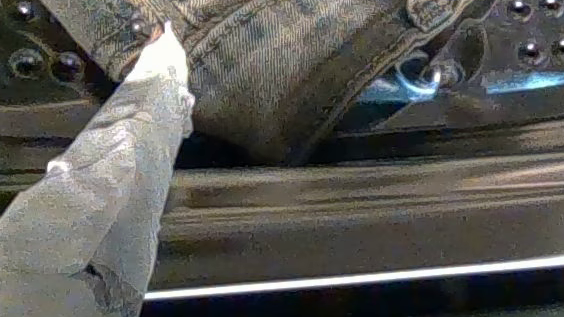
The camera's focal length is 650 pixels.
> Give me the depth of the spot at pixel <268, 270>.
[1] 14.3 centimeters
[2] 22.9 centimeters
[1] 14.3 centimeters
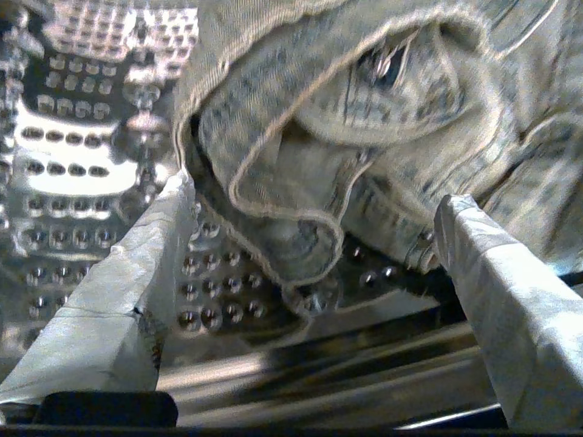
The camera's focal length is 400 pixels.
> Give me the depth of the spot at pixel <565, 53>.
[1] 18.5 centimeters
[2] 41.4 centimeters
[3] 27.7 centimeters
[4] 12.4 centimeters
[1] 18.5 centimeters
